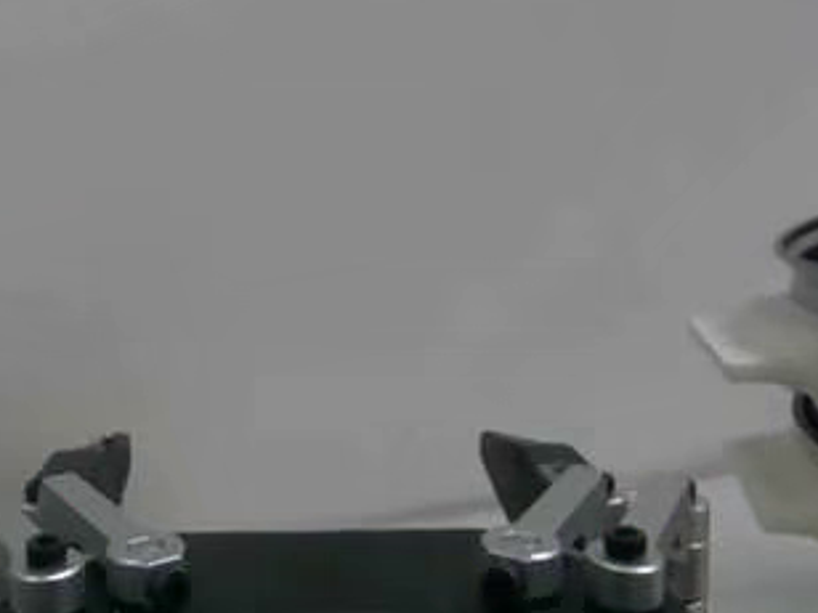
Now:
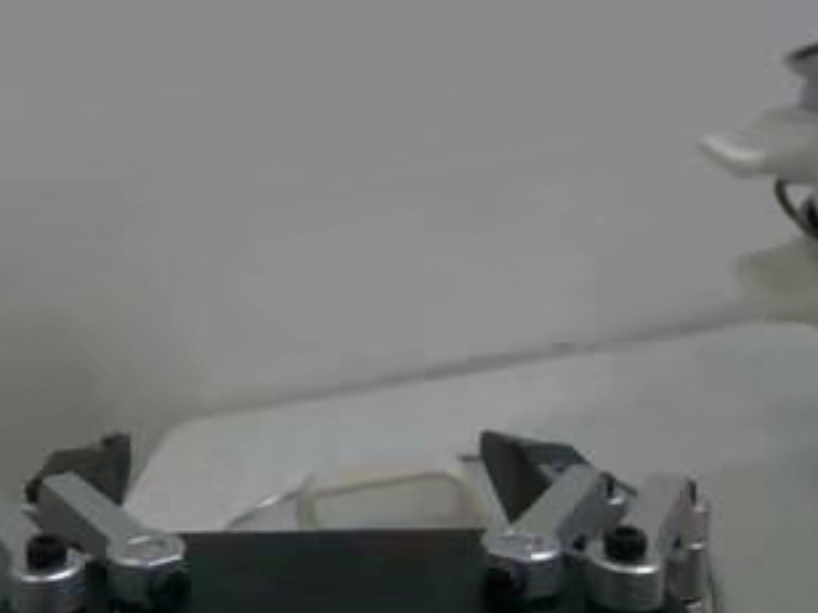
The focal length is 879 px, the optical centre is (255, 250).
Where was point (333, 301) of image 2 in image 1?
[314, 434]
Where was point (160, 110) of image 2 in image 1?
[143, 235]
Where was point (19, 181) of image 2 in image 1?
out of view
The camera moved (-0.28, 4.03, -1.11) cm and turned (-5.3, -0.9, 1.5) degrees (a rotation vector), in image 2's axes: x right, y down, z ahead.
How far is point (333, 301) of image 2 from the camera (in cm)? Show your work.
Match in image 1: (314, 434)
Lens distortion: small
Without the rotation = (314, 434) rotated by (5.3, 0.9, -1.5) degrees = (331, 349)
Disparity in y = 349 - 301 = 48 px
Pixels from centre = 349 - 250 = 99 px
Depth = (focal length * move down - pixels from centre * move ahead) / disparity = (879 * 4.03 - 99 * (-1.11)) / 48 = (3542.37 - (-109.89)) / 48 = 3652.26 / 48 = 76.1 cm
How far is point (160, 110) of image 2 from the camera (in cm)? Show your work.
Match in image 1: (143, 235)
Lens distortion: small
Without the rotation = (143, 235) rotated by (5.3, 0.9, -1.5) degrees = (155, 156)
Disparity in y = 156 - 110 = 46 px
Pixels from centre = 156 - 250 = -94 px
Depth = (focal length * move down - pixels from centre * move ahead) / disparity = (879 * 4.03 - (-94) * (-1.11)) / 46 = (3542.37 - 104.34) / 46 = 3438.03 / 46 = 74.7 cm
